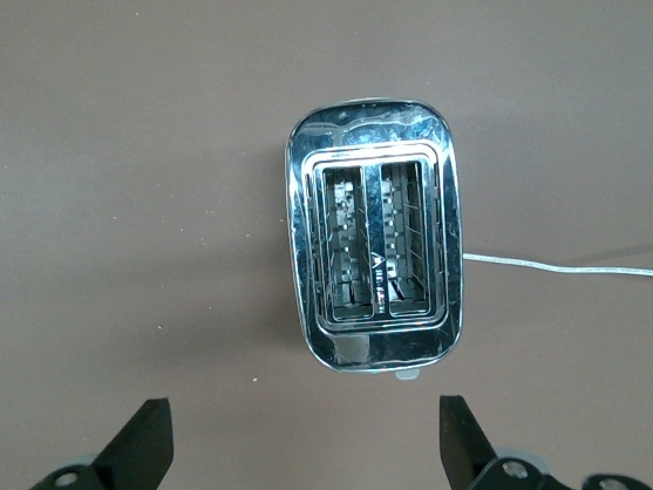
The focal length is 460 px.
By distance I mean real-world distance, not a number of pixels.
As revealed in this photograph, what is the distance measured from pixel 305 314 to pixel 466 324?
27.8 centimetres

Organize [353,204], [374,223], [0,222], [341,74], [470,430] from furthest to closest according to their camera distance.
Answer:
1. [0,222]
2. [341,74]
3. [353,204]
4. [374,223]
5. [470,430]

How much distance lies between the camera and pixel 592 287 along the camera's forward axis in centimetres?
58.6

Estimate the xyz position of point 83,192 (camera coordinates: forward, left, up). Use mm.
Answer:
(590, 314, 68)

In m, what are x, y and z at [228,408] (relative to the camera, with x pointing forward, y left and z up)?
(0.623, 0.134, -0.223)

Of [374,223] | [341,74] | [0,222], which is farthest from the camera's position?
[0,222]

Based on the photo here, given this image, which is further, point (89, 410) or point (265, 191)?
point (89, 410)

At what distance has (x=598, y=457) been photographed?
0.616m

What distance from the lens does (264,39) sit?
0.558 metres

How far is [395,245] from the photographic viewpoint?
498 millimetres

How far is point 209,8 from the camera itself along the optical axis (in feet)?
1.825

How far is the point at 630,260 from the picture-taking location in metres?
0.579

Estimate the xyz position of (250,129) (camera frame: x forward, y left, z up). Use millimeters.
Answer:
(573, 96, 146)

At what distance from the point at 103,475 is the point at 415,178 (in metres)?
0.356

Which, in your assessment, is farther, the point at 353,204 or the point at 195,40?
the point at 195,40

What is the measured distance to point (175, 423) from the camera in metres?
0.628

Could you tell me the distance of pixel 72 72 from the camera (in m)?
0.571

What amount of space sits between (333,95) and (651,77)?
1.300 ft

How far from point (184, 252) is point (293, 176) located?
262mm

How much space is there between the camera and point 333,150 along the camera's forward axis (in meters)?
0.393

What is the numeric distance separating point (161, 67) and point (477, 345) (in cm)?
54.3

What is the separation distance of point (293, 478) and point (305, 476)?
17mm

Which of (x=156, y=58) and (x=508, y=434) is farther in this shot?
(x=508, y=434)
